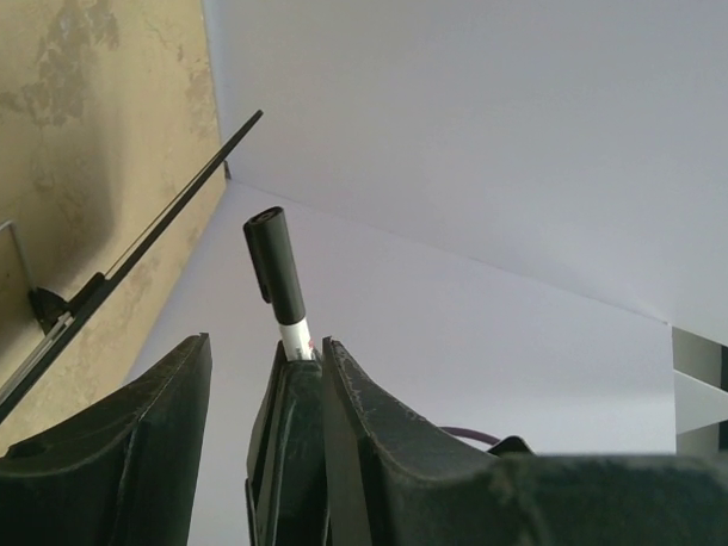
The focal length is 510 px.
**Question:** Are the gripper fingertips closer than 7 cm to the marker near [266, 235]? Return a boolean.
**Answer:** True

